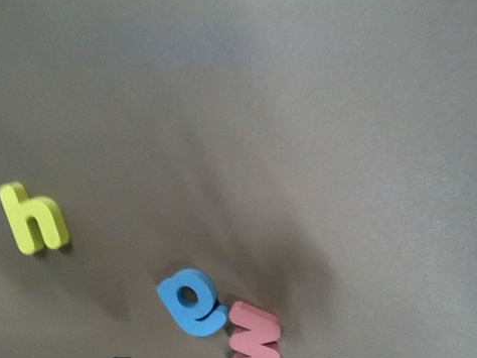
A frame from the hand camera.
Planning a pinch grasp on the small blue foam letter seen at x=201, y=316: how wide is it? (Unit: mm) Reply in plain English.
In reality, the small blue foam letter seen at x=201, y=316 is 24 mm wide.
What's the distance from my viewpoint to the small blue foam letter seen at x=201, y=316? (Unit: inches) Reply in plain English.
From where the picture was taken, the small blue foam letter seen at x=201, y=316 is about 7.2 in away.
